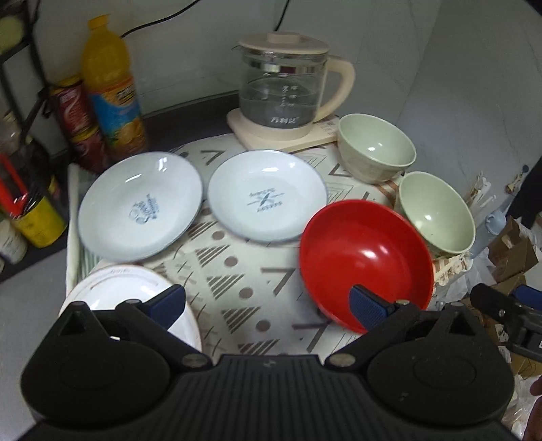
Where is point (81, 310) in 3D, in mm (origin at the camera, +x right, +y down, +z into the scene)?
(-71, 32, 73)

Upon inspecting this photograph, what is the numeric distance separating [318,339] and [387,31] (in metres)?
0.804

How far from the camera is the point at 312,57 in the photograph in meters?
0.308

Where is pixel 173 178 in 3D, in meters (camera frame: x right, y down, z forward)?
(-0.149, -0.075, 0.372)

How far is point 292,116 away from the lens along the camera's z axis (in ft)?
1.264

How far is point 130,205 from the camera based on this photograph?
353 millimetres

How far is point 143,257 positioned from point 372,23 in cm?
76.3

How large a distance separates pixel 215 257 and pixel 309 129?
0.945ft

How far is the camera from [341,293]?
292 millimetres

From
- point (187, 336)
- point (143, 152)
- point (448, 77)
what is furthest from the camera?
point (448, 77)

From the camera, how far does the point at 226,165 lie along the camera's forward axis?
37.7cm

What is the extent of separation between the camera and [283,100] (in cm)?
35.9

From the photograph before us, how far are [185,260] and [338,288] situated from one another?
0.197 m

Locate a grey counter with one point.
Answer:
(30, 305)

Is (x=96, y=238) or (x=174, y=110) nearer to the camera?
(x=96, y=238)

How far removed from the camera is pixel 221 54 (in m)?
0.410

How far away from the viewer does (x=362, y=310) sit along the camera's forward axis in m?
0.116

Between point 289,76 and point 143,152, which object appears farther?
point 143,152
